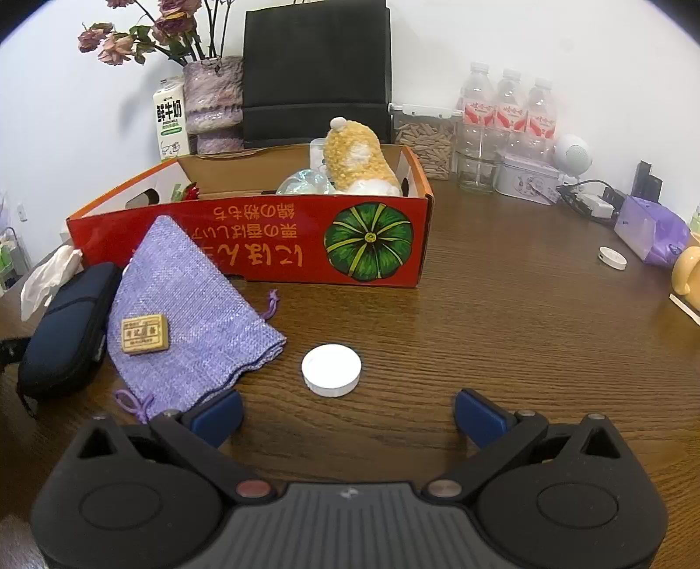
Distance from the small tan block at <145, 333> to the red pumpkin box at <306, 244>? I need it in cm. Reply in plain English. Going straight from the red pumpkin box at <306, 244> to the small tan block at <145, 333> covers 12.3 cm.
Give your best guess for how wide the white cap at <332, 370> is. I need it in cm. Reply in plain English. The real-world width of the white cap at <332, 370> is close to 3.1 cm.
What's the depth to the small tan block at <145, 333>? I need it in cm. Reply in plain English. From the lens, the small tan block at <145, 333> is about 17.4 cm away.
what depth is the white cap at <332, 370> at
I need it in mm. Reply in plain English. In this image, the depth of the white cap at <332, 370> is roughly 165 mm.
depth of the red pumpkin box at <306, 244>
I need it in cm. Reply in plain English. The depth of the red pumpkin box at <306, 244> is 22.0 cm.
